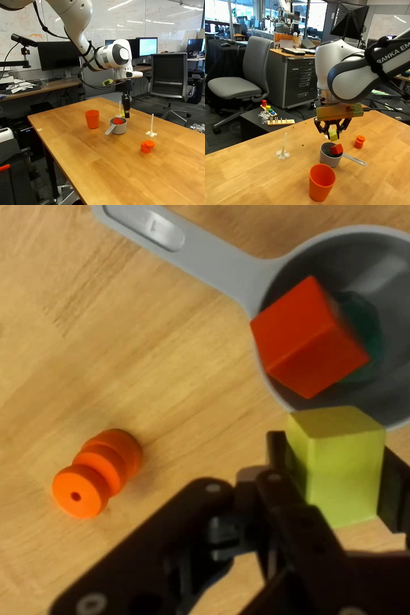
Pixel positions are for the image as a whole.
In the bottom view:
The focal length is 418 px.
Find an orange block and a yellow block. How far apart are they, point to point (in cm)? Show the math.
Orange block: at (304, 338), depth ≈ 15.5 cm
Yellow block: at (345, 472), depth ≈ 14.2 cm
Offset across the image ≈ 5.0 cm
Depth offset = 15.5 - 14.2 = 1.3 cm
Total distance = √(offset across the image² + depth offset²) = √(5.0² + 1.3²) = 5.2 cm
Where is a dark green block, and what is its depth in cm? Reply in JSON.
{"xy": [365, 326], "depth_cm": 19.9}
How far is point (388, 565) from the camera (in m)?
0.093
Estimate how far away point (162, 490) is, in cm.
30.2
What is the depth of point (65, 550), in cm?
35.2
